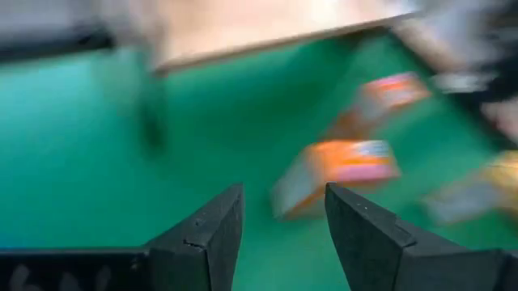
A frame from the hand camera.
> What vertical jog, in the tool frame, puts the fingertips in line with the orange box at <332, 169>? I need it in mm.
40 millimeters down
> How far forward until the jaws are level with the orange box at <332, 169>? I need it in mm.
about 111 millimeters
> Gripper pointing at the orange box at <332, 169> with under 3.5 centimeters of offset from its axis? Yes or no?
no
